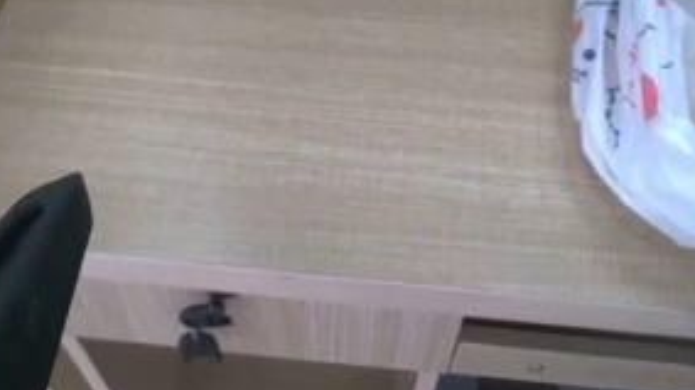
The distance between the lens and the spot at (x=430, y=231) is 430 millimetres.
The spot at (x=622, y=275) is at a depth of 421 millimetres.
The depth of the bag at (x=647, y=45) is 414 millimetres.
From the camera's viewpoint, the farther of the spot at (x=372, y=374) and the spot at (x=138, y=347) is the spot at (x=372, y=374).
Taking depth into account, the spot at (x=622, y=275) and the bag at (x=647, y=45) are 117 millimetres apart.
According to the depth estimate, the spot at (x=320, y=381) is 967 millimetres from the camera.
